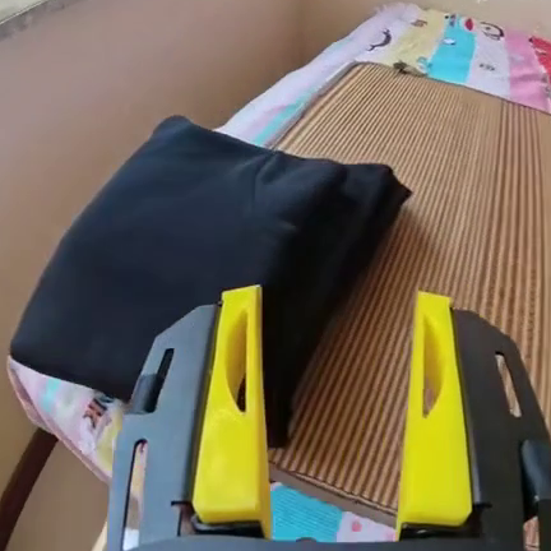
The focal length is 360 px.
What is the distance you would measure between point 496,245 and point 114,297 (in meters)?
0.460

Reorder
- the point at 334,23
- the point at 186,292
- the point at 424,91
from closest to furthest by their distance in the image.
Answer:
the point at 186,292 < the point at 424,91 < the point at 334,23

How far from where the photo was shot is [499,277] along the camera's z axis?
388 mm

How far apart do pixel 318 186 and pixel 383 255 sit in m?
0.118

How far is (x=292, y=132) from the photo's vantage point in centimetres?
61.3

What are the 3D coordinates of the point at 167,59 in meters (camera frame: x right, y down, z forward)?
(-0.383, -0.713, 1.071)

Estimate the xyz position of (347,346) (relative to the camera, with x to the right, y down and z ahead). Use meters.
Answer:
(0.072, 0.072, 0.353)

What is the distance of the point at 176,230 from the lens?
36.7 centimetres

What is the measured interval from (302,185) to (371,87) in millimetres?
486

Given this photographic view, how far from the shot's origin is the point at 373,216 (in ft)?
1.311

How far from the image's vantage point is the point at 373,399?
0.315m

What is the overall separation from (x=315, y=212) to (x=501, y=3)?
60.19 inches

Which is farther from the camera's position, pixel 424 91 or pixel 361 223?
pixel 424 91

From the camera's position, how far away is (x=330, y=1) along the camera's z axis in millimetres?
1449

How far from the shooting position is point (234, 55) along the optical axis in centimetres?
131.2

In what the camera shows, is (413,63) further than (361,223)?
Yes

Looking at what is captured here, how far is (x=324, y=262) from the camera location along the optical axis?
36.1 cm

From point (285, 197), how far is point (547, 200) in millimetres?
436

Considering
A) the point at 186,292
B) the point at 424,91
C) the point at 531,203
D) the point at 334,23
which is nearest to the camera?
the point at 186,292

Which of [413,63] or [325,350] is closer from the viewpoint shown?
[325,350]

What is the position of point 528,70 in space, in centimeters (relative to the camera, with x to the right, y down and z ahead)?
(73.9, -65.5, 81.6)

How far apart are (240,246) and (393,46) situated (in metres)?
0.925

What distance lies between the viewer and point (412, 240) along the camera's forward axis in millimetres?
438
